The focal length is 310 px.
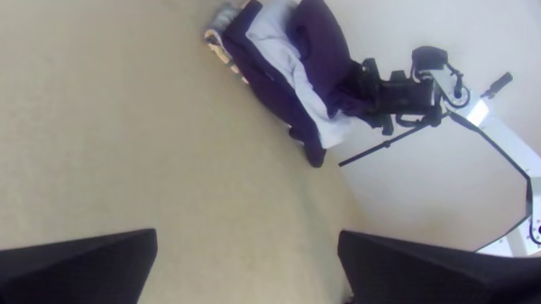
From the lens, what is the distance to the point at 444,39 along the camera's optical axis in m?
1.49

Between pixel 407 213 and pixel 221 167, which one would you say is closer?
pixel 221 167

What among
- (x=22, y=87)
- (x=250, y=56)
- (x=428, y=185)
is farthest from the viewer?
(x=428, y=185)

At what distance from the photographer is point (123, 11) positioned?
0.38m

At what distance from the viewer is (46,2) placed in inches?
10.77

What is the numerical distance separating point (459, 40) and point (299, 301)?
5.584 feet

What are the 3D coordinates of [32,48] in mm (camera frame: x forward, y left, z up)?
(245, 248, 113)

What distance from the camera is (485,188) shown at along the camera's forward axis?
1.42 m

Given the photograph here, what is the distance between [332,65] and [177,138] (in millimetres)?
296

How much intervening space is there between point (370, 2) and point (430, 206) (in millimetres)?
1197

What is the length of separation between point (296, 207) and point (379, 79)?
274 millimetres

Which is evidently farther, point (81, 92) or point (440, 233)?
point (440, 233)

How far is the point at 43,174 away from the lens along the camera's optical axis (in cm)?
21.7

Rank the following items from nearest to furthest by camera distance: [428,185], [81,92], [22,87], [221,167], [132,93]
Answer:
[22,87]
[81,92]
[132,93]
[221,167]
[428,185]

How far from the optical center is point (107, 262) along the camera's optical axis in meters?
0.07

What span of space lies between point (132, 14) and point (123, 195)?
27.2 centimetres

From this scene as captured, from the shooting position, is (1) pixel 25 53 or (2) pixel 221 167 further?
(2) pixel 221 167

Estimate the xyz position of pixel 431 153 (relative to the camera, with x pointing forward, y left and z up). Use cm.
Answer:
(147.6, -84.5, -0.5)

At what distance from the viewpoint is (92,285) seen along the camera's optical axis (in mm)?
62

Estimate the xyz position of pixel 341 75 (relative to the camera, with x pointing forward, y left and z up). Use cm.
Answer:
(53.6, -12.8, 13.7)

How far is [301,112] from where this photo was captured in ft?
1.80

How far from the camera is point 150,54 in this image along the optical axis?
0.39 m

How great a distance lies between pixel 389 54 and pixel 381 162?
627mm
